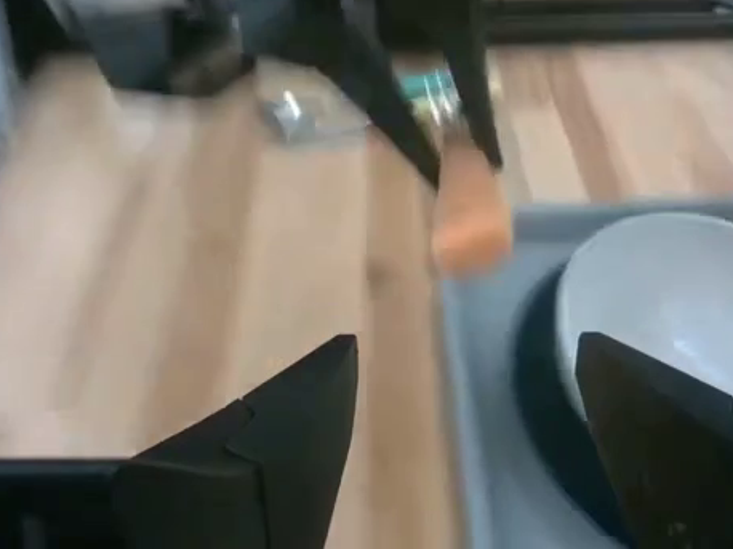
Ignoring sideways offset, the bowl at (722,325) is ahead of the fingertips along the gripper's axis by 7 in.
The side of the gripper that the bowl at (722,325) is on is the right.
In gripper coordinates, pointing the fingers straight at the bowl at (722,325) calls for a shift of 7 in right and 3 in down.
